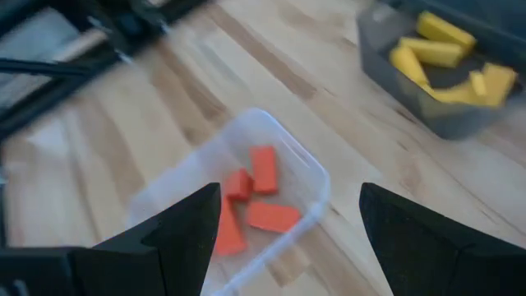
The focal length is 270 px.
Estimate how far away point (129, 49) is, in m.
0.55
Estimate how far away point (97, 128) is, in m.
0.49
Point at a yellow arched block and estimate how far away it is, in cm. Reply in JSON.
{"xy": [404, 61], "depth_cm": 34.9}
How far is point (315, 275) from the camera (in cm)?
28.9
